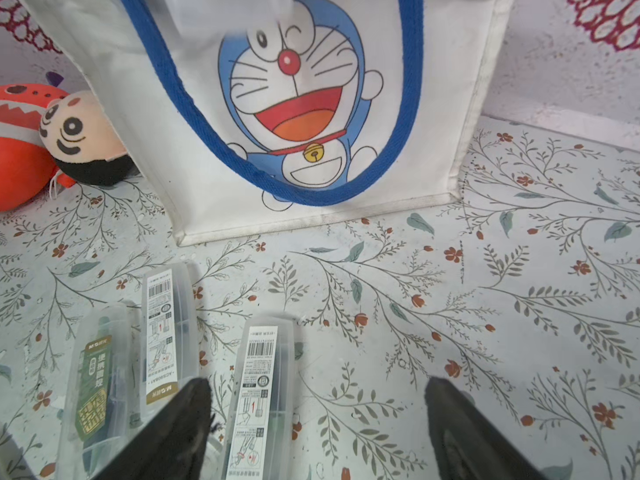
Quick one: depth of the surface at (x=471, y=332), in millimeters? Close to 246 millimeters.
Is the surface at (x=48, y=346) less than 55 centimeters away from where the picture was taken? yep
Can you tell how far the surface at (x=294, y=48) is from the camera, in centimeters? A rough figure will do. 21 centimeters, roughly.
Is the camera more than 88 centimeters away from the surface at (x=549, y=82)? nope
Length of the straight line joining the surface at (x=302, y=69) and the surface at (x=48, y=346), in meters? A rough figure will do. 0.33 meters
